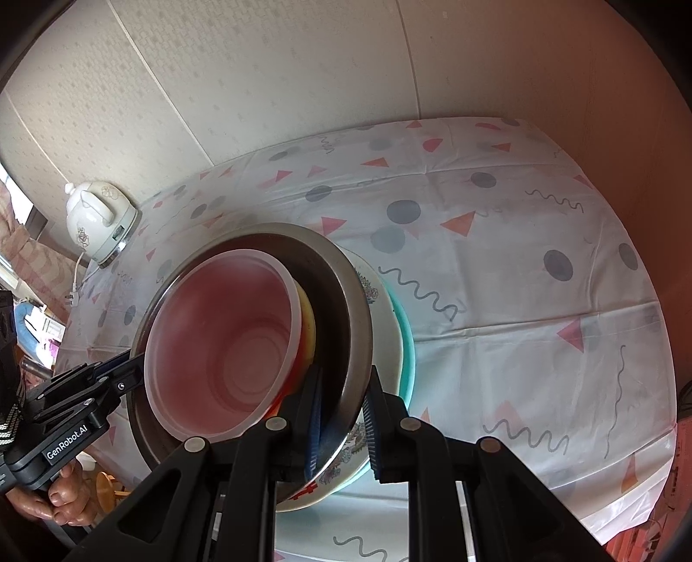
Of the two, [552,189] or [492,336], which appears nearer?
[492,336]

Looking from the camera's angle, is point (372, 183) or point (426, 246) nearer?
point (426, 246)

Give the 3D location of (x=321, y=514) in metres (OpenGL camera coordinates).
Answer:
(-0.012, -0.138, -0.132)

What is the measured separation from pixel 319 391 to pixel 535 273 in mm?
189

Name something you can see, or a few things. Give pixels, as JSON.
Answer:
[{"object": "teal plate", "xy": [407, 342]}, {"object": "patterned plate", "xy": [374, 294]}]

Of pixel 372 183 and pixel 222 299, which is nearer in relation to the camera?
pixel 222 299

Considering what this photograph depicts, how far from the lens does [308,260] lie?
0.147 m

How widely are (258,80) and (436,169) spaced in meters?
0.312

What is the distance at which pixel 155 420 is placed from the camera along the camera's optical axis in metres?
0.130

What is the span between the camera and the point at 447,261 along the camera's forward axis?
0.198m

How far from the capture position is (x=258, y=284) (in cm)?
15.8

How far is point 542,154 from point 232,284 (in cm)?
37.4

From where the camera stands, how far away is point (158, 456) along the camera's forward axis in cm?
11.2

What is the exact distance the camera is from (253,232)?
6.66 inches

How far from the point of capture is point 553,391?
12.9cm

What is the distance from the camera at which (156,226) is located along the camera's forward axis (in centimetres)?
37.7

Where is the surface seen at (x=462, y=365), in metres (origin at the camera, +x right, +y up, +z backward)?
(0.080, -0.042, -0.159)

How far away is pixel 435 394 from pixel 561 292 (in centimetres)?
13.2
